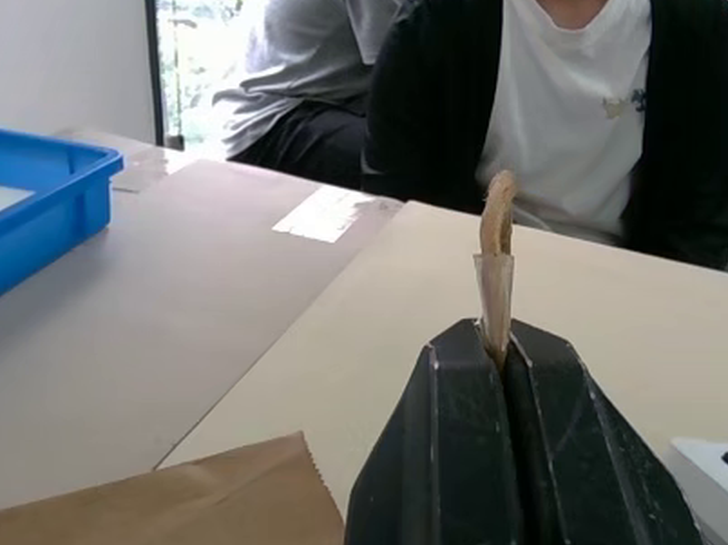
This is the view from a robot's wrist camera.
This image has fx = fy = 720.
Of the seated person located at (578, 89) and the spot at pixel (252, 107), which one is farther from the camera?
spot at pixel (252, 107)
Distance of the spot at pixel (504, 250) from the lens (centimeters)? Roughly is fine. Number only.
10
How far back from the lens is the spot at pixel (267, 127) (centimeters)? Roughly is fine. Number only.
140
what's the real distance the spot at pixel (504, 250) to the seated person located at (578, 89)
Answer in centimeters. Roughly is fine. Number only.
84
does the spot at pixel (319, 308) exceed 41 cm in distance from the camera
Yes
